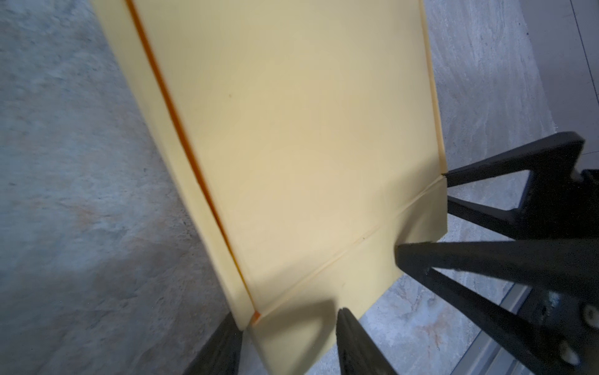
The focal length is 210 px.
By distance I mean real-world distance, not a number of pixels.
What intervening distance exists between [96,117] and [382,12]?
14.5 centimetres

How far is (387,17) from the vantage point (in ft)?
0.35

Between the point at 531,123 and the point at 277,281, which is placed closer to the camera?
the point at 277,281

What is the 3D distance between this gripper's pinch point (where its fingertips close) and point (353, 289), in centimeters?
3.5

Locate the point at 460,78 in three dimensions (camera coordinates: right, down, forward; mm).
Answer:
(207, -137, 254)

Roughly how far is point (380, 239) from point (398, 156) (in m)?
0.04

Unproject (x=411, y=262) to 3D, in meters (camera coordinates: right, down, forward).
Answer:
(0.067, 0.032, 0.114)

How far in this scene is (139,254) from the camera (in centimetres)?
9.5

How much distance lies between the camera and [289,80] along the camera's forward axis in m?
0.08

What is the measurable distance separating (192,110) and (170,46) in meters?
0.02

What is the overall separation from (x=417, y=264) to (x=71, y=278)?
16.0 cm

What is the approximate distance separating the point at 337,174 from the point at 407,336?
0.15 m

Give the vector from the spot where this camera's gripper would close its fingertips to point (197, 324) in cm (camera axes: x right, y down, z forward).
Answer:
(-4.4, 0.6, 0.8)

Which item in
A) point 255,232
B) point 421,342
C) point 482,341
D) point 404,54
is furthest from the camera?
point 482,341

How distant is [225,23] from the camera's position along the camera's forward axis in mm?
67

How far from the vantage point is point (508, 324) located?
9.5 cm

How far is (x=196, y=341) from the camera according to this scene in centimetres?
10.1

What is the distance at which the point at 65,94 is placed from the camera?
9.1cm

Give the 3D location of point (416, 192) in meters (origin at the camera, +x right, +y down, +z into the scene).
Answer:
(0.079, -0.004, 0.129)

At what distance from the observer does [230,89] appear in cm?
6.8

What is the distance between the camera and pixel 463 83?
0.26m

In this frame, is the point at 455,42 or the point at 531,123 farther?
the point at 531,123

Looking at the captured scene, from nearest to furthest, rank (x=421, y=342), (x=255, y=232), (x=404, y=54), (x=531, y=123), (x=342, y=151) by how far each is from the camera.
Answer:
(x=255, y=232) < (x=342, y=151) < (x=404, y=54) < (x=421, y=342) < (x=531, y=123)

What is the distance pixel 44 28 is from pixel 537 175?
10.12 inches

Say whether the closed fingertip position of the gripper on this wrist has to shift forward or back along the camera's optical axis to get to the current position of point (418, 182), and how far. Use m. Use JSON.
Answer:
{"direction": "forward", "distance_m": 0.035}

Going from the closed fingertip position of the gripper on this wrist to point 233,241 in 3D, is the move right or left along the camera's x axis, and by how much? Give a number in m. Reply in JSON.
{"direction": "left", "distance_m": 0.018}

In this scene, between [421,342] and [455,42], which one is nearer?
[421,342]
